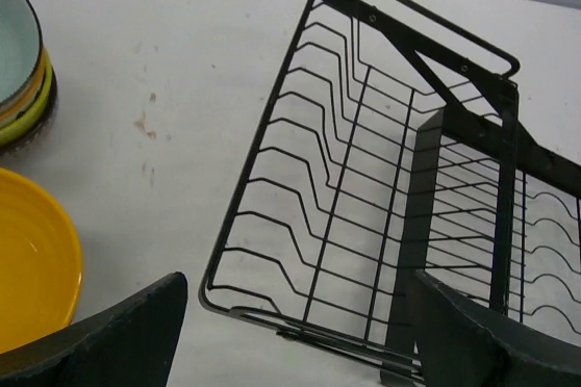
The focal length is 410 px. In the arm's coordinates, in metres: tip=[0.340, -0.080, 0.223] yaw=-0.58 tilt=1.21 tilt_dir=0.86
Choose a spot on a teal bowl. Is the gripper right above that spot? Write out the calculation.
Teal bowl: at (11, 36)
Going straight down, the gripper lands at: (221, 320)
Error right in the picture ≈ -0.159 m
Error up in the picture ≈ 0.164 m
Picture right, in the arm's axes = (cos(yaw), sin(yaw)) = (cos(-0.58), sin(-0.58)) = (0.836, -0.548)
Picture up, in the arm's axes = (-sin(yaw), cos(yaw)) = (0.548, 0.836)
Move = error right · picture right + error up · picture up = -0.159 · (0.836, -0.548) + 0.164 · (0.548, 0.836) = (-0.043, 0.224) m
New position = tip + move = (0.340, -0.080) + (-0.043, 0.224) = (0.297, 0.144) m
Distance to move = √((-0.043)² + 0.224²) = 0.228 m
Lined up (within 0.02 m)? 0.228 ≥ 0.02, so no
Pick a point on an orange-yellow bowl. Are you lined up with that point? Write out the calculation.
Orange-yellow bowl: at (29, 241)
Going straight down, the gripper lands at: (221, 320)
Error right in the picture ≈ -0.125 m
Error up in the picture ≈ 0.034 m
Picture right, in the arm's axes = (cos(yaw), sin(yaw)) = (cos(-0.58), sin(-0.58)) = (0.836, -0.548)
Picture up, in the arm's axes = (-sin(yaw), cos(yaw)) = (0.548, 0.836)
Move = error right · picture right + error up · picture up = -0.125 · (0.836, -0.548) + 0.034 · (0.548, 0.836) = (-0.086, 0.097) m
New position = tip + move = (0.340, -0.080) + (-0.086, 0.097) = (0.254, 0.017) m
Distance to move = √((-0.086)² + 0.097²) = 0.130 m
Lined up (within 0.02 m)? 0.130 ≥ 0.02, so no
